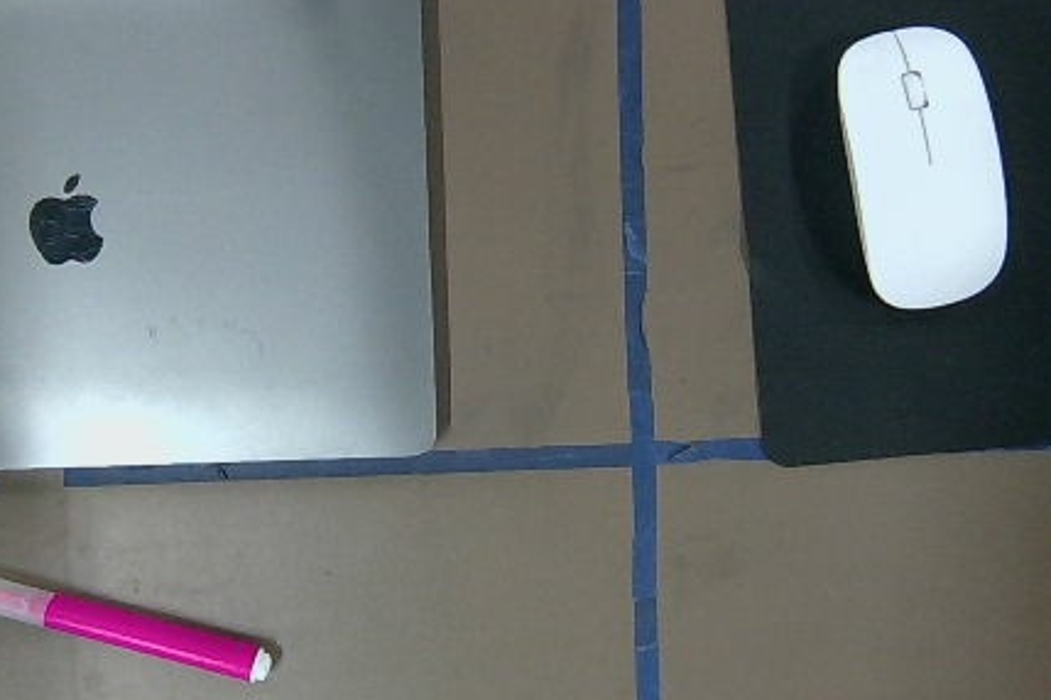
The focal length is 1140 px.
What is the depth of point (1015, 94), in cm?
47.0
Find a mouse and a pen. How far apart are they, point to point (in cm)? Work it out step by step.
Mouse: pixel (922, 140), depth: about 44.9 cm
Pen: pixel (82, 618), depth: about 49.1 cm
Offset in the image plane: about 39.7 cm
Depth offset = 49.1 - 44.9 = 4.2 cm
Distance = sqrt(offset in the image plane^2 + depth offset^2) = sqrt(39.7^2 + 4.2^2) = 39.9 cm
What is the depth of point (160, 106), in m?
0.475
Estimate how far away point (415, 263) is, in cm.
47.7
